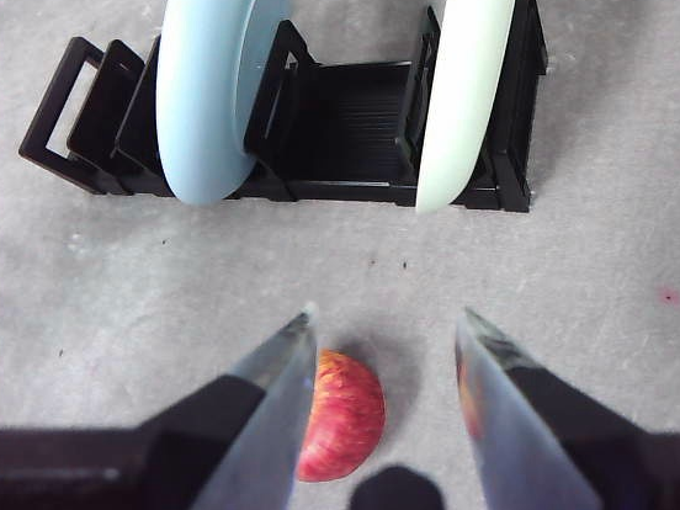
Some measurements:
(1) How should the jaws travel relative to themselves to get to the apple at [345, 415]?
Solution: Go 0.9 inches left, 5.1 inches down and 4.7 inches forward.
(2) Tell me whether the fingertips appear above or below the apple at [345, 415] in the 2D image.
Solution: The fingertips appear above the apple at [345, 415] in the 2D image.
